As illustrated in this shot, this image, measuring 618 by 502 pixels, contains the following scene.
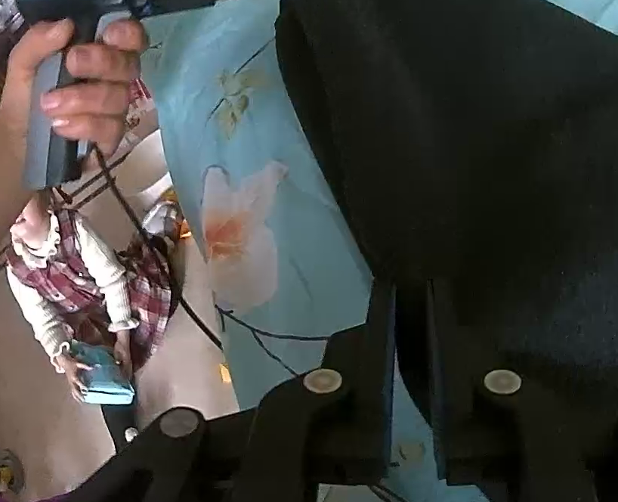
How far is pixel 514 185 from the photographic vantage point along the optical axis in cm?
14.8

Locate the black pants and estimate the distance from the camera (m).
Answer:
[598, 187], 0.128 m

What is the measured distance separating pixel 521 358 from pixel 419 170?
0.08 metres

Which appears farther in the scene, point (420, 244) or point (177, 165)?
point (177, 165)

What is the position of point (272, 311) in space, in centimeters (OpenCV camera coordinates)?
(-1.6, 2.6, 20.0)

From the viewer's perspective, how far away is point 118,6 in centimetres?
23.3

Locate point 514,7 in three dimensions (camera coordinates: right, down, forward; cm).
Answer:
(9.5, -11.4, 18.1)

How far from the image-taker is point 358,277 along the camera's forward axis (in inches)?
7.13

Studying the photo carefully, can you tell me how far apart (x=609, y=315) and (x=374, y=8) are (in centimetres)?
19.5

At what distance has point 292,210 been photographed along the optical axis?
0.22 m

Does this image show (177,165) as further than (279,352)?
Yes

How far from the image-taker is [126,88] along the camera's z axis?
0.26 meters

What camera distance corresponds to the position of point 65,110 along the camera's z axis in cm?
23.8

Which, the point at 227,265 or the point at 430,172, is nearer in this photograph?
the point at 430,172

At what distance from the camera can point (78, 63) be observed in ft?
0.75

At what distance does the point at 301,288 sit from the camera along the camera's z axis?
0.642 ft

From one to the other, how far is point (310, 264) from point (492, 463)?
0.449ft

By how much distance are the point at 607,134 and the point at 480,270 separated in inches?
2.61

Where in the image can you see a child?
[84, 271]
